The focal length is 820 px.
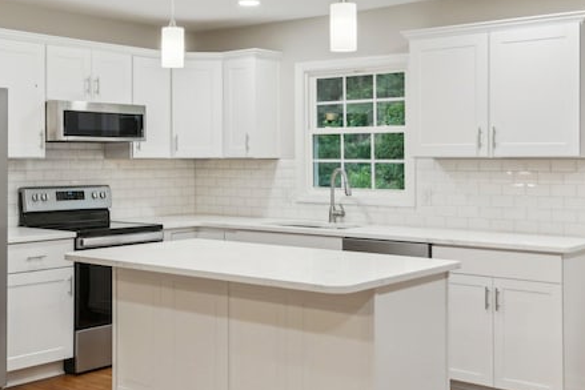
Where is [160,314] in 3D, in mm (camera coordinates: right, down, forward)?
(-613, 558, 3800)

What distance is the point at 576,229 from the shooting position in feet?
16.1

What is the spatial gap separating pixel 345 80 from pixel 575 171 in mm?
1775

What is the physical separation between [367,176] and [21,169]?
2.39 meters

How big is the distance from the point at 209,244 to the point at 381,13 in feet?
7.51

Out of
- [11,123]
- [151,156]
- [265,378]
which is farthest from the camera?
[151,156]

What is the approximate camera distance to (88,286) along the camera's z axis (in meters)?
5.15

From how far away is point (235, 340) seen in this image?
3536 mm

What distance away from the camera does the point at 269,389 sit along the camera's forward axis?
3437mm

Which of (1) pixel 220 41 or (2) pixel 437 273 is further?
(1) pixel 220 41

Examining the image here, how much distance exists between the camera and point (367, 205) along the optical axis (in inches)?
228

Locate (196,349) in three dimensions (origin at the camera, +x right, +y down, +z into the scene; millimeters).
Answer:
(-430, 692, 3670)

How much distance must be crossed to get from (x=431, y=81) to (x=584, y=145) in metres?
0.99

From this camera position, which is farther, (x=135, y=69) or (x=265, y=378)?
(x=135, y=69)

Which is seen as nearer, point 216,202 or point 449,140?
point 449,140

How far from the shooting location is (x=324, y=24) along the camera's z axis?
597 centimetres

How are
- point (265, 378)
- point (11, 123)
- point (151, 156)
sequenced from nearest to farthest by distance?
point (265, 378) < point (11, 123) < point (151, 156)

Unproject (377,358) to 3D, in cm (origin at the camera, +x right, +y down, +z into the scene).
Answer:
(32, 62, 314)

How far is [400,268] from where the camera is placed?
11.0 ft

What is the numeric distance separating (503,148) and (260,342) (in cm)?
217

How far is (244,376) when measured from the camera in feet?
11.5

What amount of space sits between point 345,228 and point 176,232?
1.20 m

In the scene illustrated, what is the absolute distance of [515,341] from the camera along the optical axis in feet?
15.0
